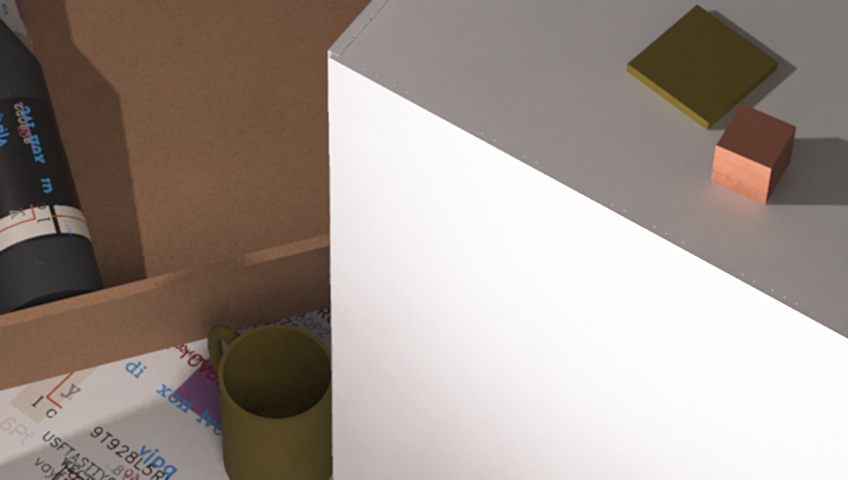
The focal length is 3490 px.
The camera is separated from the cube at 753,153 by 1.70 m.
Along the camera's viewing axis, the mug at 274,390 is 2.37 m out.
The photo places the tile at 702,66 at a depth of 1.76 m.
